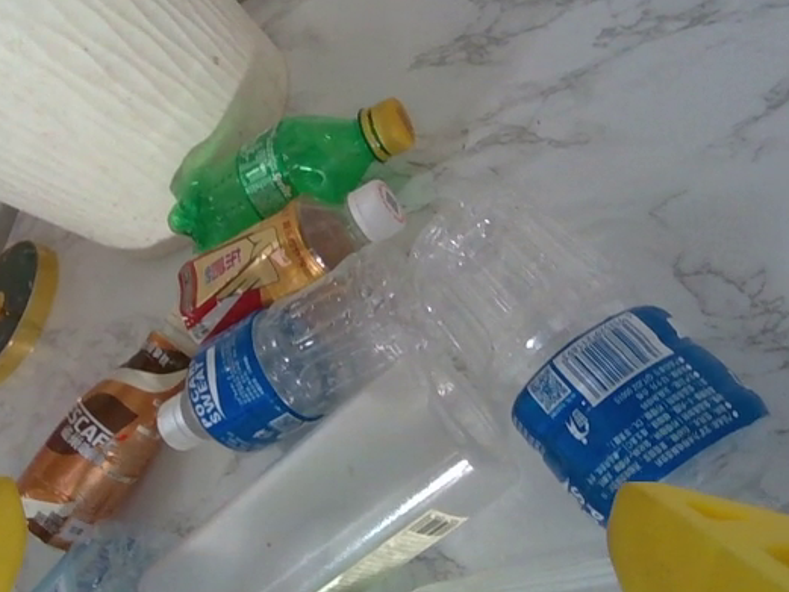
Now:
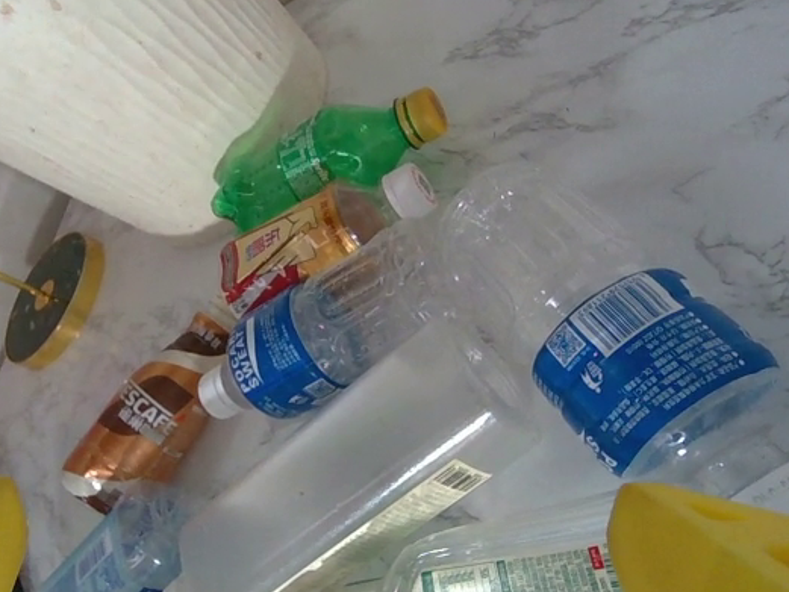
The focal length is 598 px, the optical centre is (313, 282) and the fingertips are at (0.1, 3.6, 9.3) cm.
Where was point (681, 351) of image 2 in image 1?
[673, 402]
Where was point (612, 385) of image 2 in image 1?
[600, 436]
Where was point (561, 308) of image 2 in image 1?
[543, 349]
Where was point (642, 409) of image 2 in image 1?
[633, 464]
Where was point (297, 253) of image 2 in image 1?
[259, 277]
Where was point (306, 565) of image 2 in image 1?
out of view
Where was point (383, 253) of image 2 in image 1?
[351, 282]
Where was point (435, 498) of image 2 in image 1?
[410, 546]
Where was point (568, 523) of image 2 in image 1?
[554, 589]
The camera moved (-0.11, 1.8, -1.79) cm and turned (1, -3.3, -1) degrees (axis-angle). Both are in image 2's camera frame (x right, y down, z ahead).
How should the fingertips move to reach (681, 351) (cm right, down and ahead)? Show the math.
In image 1: (673, 402)
Lens distortion: small
Without the rotation = (673, 402) rotated by (-1, 3.3, 1) degrees = (721, 424)
Parallax in y = 424 - 351 = 73 px
Pixels from centre = 424 - 282 = 142 px
Depth = (focal length * move down - pixels from centre * move ahead) / parallax = (598 * 1.8 - 142 * (-1.79)) / 73 = (1076.4 - (-254.18)) / 73 = 1330.58 / 73 = 18.2 cm
Right of the camera = (x - centre x) * depth / focal length = (681 - 313) * 18.2 / 598 = 11.2 cm
Down from the camera = (y - centre y) * depth / focal length = (351 - 282) * 18.2 / 598 = 2.1 cm
From the fingertips = (right, down, depth) - fingertips = (11.2, 2.1, 18.2) - (0.1, 3.6, 9.3) = (11.1, -1.5, 8.9) cm
Would closing now pinch that exact spot? no
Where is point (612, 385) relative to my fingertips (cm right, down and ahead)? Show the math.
In image 1: (600, 436)
Lens distortion: small
Without the rotation = (600, 436) rotated by (-1, 3.3, 1) degrees = (642, 457)
Parallax in y = 457 - 385 = 72 px
Pixels from centre = 457 - 282 = 175 px
Depth = (focal length * move down - pixels from centre * move ahead) / parallax = (598 * 1.8 - 175 * (-1.79)) / 72 = (1076.4 - (-313.25)) / 72 = 1389.65 / 72 = 19.3 cm
Right of the camera ~ 9.8 cm
Down from the camera ~ 3.4 cm
From the fingertips = (right, down, depth) - fingertips = (9.8, 3.4, 19.3) - (0.1, 3.6, 9.3) = (9.7, -0.2, 10.0) cm
Would closing now pinch that exact spot? no
